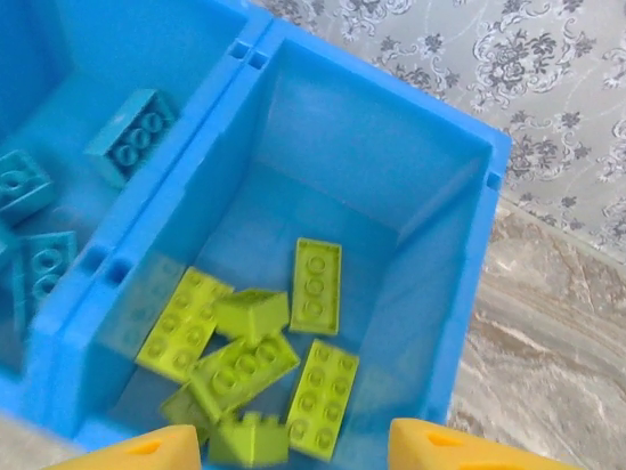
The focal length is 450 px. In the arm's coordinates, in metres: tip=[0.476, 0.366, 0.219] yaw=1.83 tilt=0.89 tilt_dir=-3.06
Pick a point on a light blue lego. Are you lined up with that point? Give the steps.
Light blue lego: pixel (11, 185)
Going straight down, the gripper lands at: (231, 464)
Offset right in the picture ≈ -0.140 m
Offset up in the picture ≈ 0.158 m
Picture right, in the arm's axes = (cos(yaw), sin(yaw)) = (cos(1.83), sin(1.83)) = (-0.256, 0.967)
Picture up, in the arm's axes = (-sin(yaw), cos(yaw)) = (-0.967, -0.256)
Move = offset right × picture right + offset up × picture up = -0.140 × (-0.256, 0.967) + 0.158 × (-0.967, -0.256) = (-0.117, -0.176) m
Goal = tip + move = (0.476, 0.366) + (-0.117, -0.176) = (0.359, 0.190) m
Length of the move = √((-0.117)² + (-0.176)²) = 0.211 m
Lined up (within 0.02 m)? 0.211 ≥ 0.02, so no
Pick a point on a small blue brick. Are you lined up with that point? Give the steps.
Small blue brick: pixel (131, 136)
Going straight down, the gripper lands at: (231, 464)
Offset right in the picture ≈ -0.074 m
Offset up in the picture ≈ 0.198 m
Picture right, in the arm's axes = (cos(yaw), sin(yaw)) = (cos(1.83), sin(1.83)) = (-0.256, 0.967)
Picture up, in the arm's axes = (-sin(yaw), cos(yaw)) = (-0.967, -0.256)
Move = offset right × picture right + offset up × picture up = -0.074 × (-0.256, 0.967) + 0.198 × (-0.967, -0.256) = (-0.173, -0.122) m
Goal = tip + move = (0.476, 0.366) + (-0.173, -0.122) = (0.303, 0.244) m
Length of the move = √((-0.173)² + (-0.122)²) = 0.212 m
Lined up (within 0.02 m)? 0.212 ≥ 0.02, so no
